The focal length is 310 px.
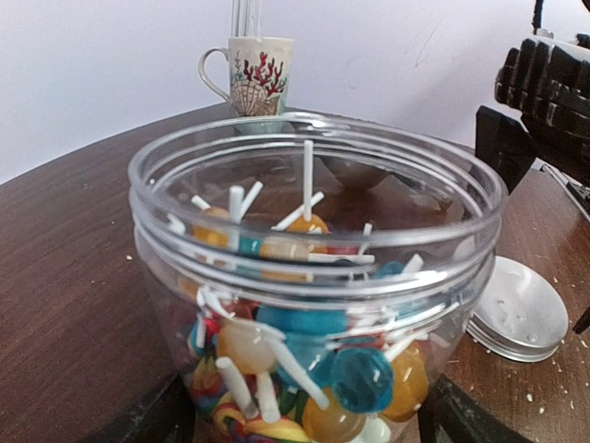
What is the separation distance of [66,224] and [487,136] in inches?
12.27

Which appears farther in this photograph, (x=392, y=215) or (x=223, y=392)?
(x=392, y=215)

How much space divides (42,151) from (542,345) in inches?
22.30

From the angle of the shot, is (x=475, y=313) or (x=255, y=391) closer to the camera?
(x=255, y=391)

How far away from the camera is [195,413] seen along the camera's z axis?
0.312ft

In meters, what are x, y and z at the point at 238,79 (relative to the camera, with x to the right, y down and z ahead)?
(-0.086, -0.201, 0.374)

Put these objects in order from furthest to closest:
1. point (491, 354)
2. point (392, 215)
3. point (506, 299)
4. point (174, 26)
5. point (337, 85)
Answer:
point (337, 85) > point (174, 26) > point (392, 215) > point (506, 299) > point (491, 354)

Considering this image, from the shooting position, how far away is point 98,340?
0.411 ft

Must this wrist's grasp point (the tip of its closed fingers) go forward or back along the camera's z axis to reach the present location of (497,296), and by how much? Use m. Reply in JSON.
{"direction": "forward", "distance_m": 0.067}

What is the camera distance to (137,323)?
0.456 ft

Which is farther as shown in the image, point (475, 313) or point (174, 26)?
point (174, 26)

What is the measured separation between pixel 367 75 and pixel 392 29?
0.114m

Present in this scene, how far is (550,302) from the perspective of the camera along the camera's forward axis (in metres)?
0.154

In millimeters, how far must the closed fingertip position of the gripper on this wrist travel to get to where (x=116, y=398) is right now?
83

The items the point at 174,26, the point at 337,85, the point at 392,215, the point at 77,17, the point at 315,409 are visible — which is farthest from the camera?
the point at 337,85

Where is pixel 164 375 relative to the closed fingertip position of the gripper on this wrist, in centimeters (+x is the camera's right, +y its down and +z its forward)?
(-6.2, 1.1, 2.5)

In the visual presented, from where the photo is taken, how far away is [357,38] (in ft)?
1.806

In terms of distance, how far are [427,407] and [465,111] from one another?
2.023ft

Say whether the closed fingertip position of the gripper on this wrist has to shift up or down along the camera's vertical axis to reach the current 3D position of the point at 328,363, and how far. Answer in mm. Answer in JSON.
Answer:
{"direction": "up", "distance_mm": 25}

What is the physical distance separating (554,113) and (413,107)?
0.583 metres

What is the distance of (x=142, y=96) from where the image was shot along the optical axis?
0.461 meters

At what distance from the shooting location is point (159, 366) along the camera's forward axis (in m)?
0.121

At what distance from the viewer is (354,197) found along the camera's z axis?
0.895ft

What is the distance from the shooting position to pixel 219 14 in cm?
54.6

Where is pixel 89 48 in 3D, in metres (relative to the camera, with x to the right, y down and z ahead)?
(-0.316, -0.270, 0.331)

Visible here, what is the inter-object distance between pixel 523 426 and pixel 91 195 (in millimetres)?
362

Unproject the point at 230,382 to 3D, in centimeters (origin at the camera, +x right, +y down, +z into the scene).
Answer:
(-1.7, 3.4, 6.4)
